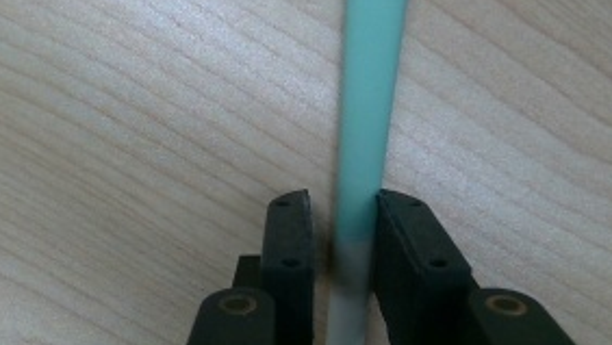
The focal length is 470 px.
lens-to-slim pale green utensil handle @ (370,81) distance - 92 mm
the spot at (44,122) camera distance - 110 mm
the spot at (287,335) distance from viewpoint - 73 mm
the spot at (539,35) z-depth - 115 mm
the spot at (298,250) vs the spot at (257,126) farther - The spot at (257,126)
